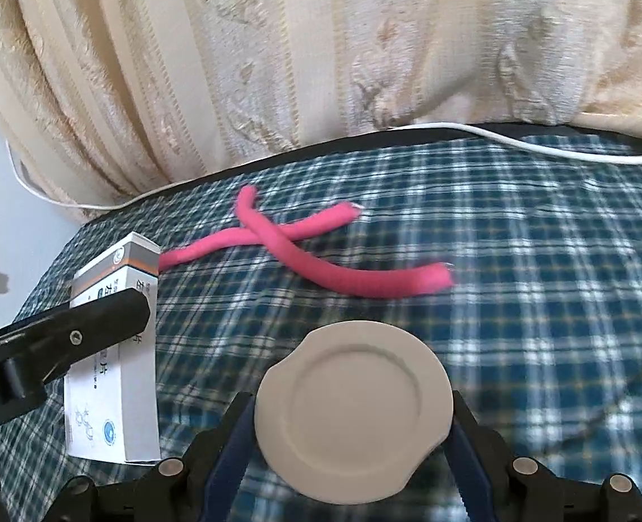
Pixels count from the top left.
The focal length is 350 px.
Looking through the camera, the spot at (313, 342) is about 12.2cm away.
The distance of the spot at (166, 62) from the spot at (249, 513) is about 46.1cm.
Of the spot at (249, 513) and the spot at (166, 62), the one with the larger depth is the spot at (166, 62).
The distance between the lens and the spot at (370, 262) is 22.8cm.
